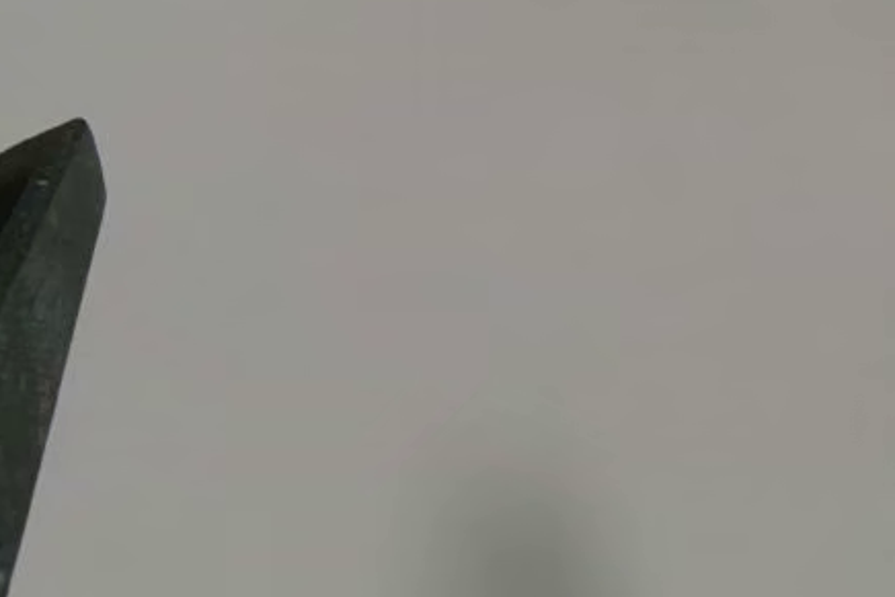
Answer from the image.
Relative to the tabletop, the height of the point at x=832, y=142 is 0 millimetres.
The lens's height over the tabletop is 184 millimetres.
